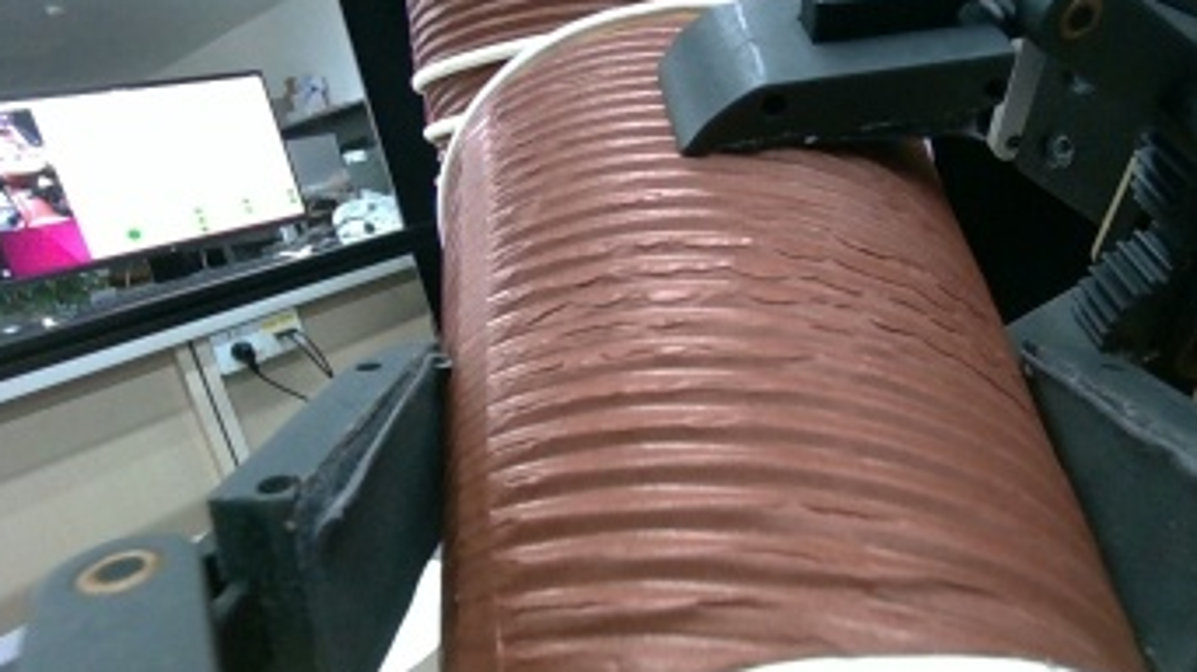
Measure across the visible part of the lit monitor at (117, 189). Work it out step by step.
Real size: about 34.4 cm
Edges: (107, 91), (125, 254)
Size in the image = sqrt((125 - 107)^2 + (254 - 91)^2) = 164 px
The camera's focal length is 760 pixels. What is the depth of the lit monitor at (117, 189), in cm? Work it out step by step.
Distance = focal length * real size / size in the image = 760 * 34.4 / 164 = 159.4 cm
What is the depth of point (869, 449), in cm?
8.3
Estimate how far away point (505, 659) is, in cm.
7.8
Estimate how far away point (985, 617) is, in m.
0.074
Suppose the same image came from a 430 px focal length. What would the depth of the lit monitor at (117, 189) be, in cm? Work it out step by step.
Distance = focal length * real size / size in the image = 430 * 34.4 / 164 = 90.2 cm
